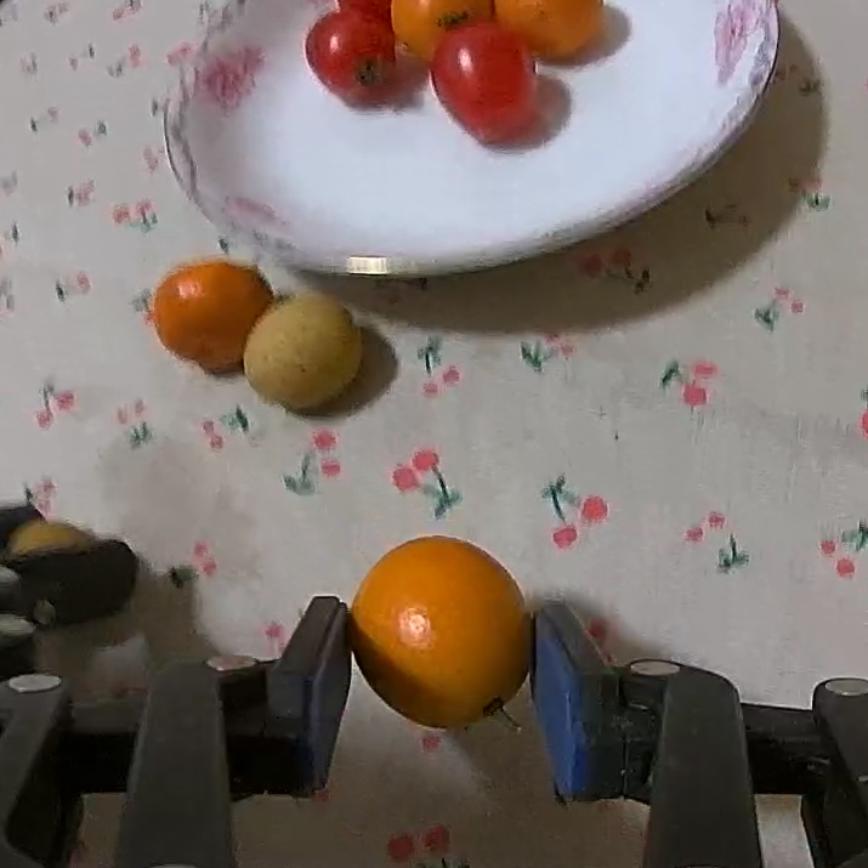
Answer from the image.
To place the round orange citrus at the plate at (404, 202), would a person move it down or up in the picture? up
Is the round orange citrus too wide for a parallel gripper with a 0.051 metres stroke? no
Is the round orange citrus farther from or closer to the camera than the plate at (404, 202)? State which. closer
